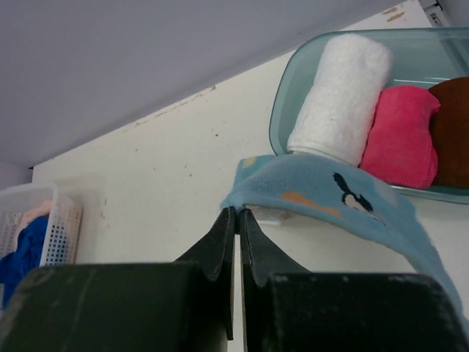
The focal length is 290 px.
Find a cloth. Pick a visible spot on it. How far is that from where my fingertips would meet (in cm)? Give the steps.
Where the fingertips would meet: pixel (237, 215), depth ≈ 14.9 cm
Cloth: pixel (334, 120), depth ≈ 42.6 cm
Forward = object depth - fingertip depth = 42.6 - 14.9 = 27.7 cm
Right of the fingertips ≈ 14.1 cm
Down from the fingertips ≈ -10.7 cm
Distance = √(forward² + right² + down²) = √(27.7² + 14.1² + (-10.7)²) = 32.9 cm
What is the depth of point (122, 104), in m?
0.717
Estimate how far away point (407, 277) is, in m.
0.033
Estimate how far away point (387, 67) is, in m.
0.449
